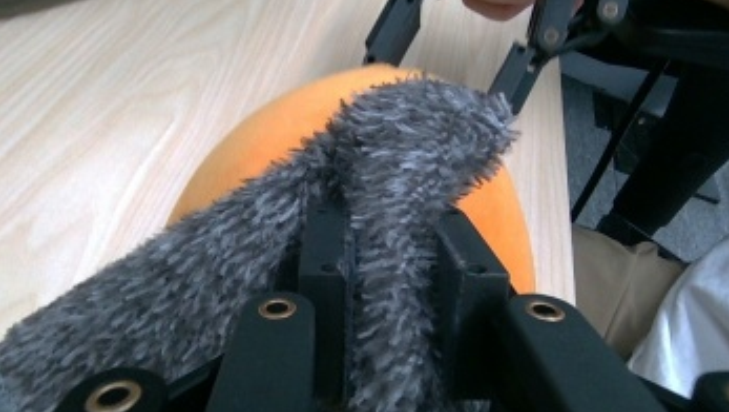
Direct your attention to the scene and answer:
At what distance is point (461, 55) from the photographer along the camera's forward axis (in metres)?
0.334

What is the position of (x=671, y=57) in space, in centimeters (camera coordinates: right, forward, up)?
(20.9, 32.0, 10.1)

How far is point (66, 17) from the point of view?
0.273m

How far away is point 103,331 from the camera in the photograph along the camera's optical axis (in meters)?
0.086

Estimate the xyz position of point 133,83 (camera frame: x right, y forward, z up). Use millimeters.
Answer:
(-133, 255, 71)

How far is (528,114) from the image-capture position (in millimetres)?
312

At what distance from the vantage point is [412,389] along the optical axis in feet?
0.247

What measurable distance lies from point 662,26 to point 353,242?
31.7 centimetres

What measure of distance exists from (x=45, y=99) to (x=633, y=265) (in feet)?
1.399

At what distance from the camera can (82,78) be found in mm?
249

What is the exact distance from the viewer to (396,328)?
0.258 feet

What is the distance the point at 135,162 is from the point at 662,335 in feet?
1.130

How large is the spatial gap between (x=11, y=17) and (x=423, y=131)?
29.7 cm

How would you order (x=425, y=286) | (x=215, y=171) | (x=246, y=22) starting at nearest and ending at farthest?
(x=425, y=286), (x=215, y=171), (x=246, y=22)

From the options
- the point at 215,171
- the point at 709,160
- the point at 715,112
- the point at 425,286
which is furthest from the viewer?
the point at 709,160

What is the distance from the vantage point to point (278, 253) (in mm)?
93

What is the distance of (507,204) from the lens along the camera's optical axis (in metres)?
0.137

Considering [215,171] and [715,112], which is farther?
[715,112]

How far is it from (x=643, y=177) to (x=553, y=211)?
281 mm

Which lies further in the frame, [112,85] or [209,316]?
[112,85]

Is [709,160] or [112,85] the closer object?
[112,85]

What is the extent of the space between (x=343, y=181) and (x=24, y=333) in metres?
0.070

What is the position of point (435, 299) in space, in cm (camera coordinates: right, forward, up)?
(1.3, 8.5, -1.7)
